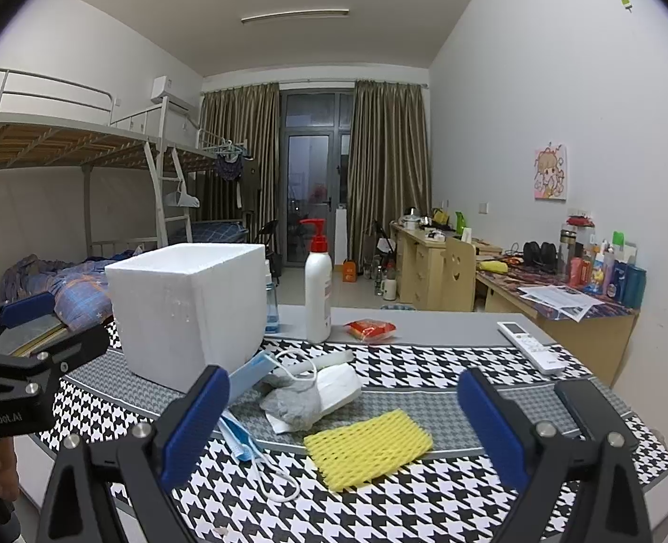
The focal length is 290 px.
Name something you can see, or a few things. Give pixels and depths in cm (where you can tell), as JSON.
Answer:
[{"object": "grey sock", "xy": [293, 405], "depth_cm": 25.9}, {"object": "cluttered desk", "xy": [555, 292], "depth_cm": 76.4}, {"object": "black phone", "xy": [593, 412]}, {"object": "red snack packet", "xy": [371, 329], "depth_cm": 46.6}, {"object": "yellow foam net", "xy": [368, 447]}, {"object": "open white foam box", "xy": [189, 306], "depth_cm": 26.8}]

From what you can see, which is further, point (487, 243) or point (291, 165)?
point (291, 165)

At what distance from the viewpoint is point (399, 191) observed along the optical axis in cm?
371.0

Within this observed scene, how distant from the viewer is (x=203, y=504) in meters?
0.161

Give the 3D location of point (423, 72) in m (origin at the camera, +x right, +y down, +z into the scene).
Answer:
(1.256, -2.892, 3.317)

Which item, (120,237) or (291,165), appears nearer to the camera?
(120,237)

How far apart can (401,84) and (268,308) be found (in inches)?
160.85

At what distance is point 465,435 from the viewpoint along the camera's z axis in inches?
9.72

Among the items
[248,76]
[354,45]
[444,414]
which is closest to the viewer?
[444,414]

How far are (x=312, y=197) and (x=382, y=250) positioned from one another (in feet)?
4.549

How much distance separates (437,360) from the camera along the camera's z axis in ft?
1.328

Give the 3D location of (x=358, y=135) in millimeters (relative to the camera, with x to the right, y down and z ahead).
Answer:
(317, -1827, 3584)

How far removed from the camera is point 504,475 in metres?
0.058

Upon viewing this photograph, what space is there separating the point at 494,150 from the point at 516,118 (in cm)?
39.3

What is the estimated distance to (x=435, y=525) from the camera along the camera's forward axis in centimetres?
14.8

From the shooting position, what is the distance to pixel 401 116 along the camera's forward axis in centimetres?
348.4

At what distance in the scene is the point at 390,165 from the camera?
3634mm

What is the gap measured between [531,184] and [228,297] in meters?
1.749
